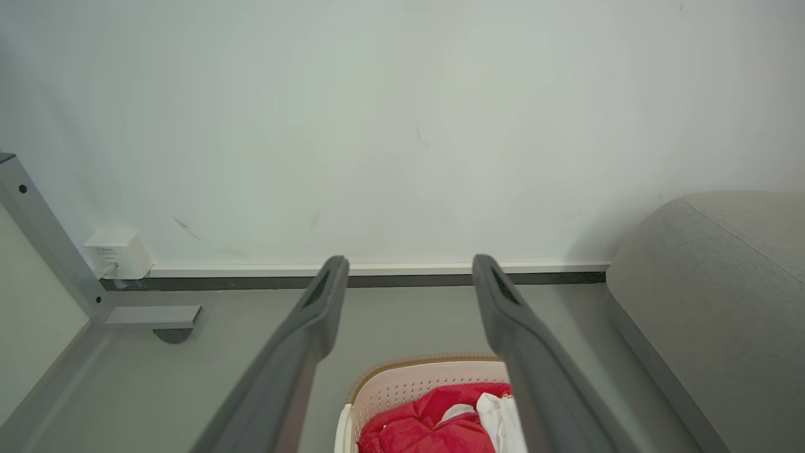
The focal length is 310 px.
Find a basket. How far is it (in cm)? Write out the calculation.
Pixel: (395, 384)
Endpoints: (337, 423), (485, 354)
Span in the image = √((485 − 337)² + (423 − 354)²) = 163 px
Physical span ≈ 22.2 cm
Distance from the camera = focal length × physical span / span in the image = 310 × 22.2 / 163 = 42.2 cm
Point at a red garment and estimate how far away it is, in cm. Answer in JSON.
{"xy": [404, 430], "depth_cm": 40.5}
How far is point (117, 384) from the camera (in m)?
0.52
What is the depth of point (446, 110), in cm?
52.9
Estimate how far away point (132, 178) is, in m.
0.55
